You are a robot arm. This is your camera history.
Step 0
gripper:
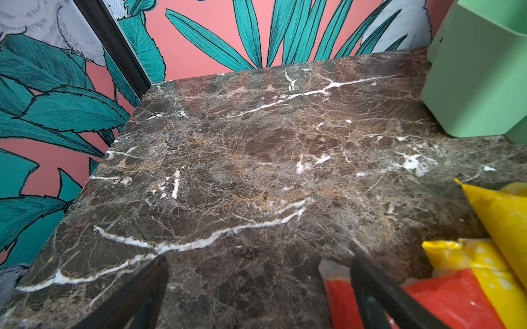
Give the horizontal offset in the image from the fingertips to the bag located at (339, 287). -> right 5.7 centimeters
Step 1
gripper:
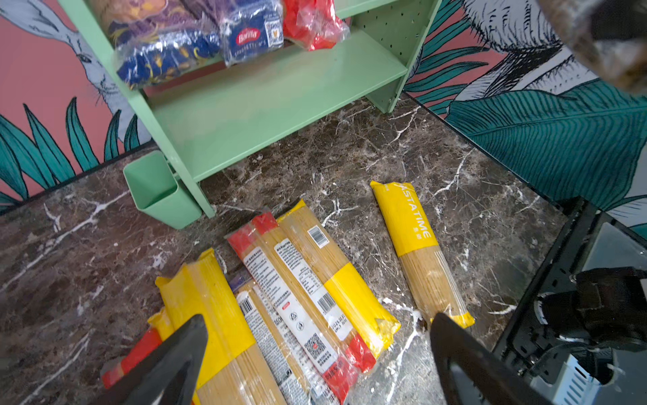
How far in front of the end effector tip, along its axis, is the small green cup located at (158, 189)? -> about 30.5 centimeters
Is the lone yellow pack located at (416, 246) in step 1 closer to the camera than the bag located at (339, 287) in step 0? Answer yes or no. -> no
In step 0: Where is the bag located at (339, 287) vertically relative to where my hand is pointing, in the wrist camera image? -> down 4.3 centimeters
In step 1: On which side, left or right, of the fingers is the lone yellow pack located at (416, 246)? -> right
